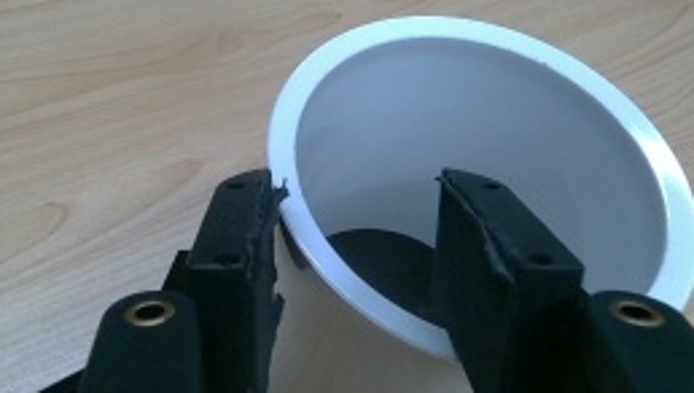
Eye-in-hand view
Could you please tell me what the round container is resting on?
A wood-grain surface

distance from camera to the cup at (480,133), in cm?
approximately 16.1 centimeters

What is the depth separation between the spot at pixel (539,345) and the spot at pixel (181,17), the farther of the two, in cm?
approximately 19.2 centimeters

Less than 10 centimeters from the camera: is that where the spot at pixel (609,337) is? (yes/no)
yes

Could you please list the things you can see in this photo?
A white round container, two black gripper fingers and a light wood-grain surface are in view.

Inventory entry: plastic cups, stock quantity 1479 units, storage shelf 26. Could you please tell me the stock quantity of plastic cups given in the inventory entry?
1479 units

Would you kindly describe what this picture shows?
The picture shows a black two-fingered gripper reaching toward a white, round, open container on a light wood-grain surface, with one finger over the container's opening.

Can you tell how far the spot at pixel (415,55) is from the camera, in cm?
approximately 13.6 centimeters

